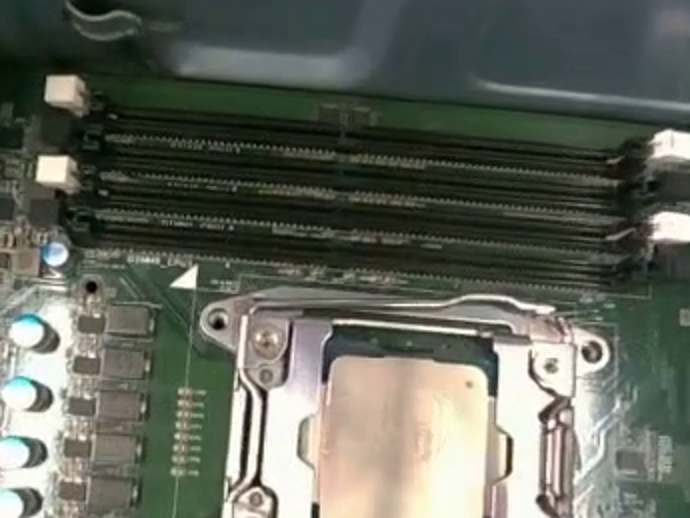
Give me the range from the camera to the spot at pixel (657, 1). Give it in inches. -> 6.8 inches
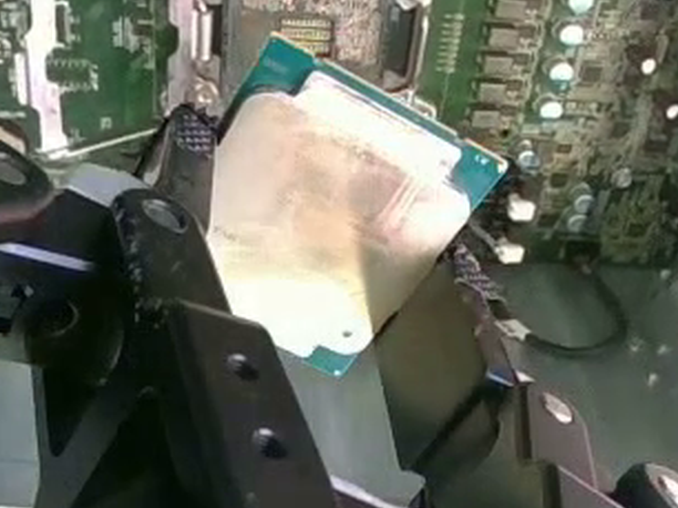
Give me the range from the camera to the spot at pixel (557, 183). Give it in inches. -> 14.0 inches
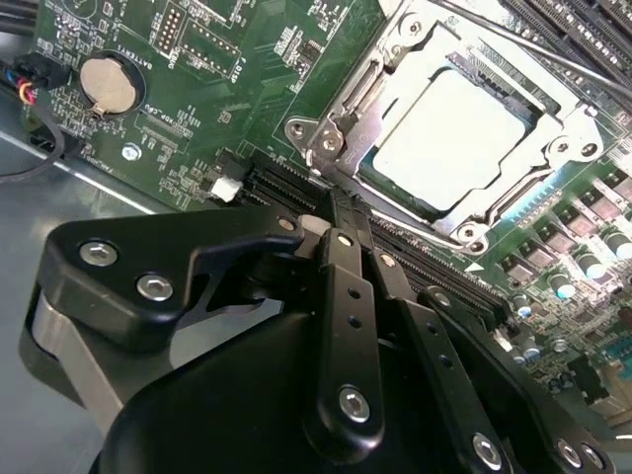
Give me the range from the camera to the spot at pixel (612, 209). Give it in inches. -> 5.9 inches
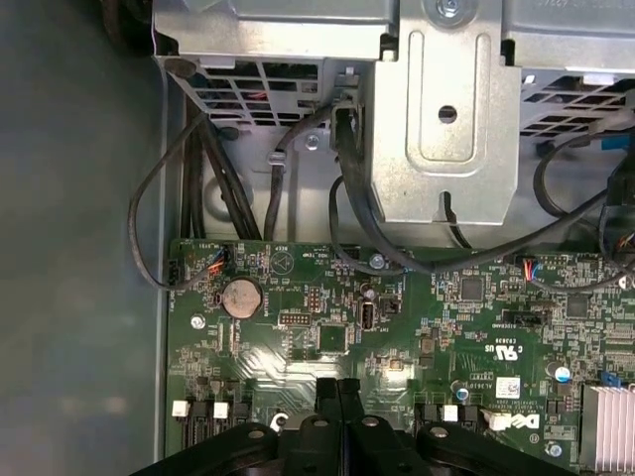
Give me the range from the camera to the spot at pixel (571, 151). Give it in inches. -> 8.8 inches
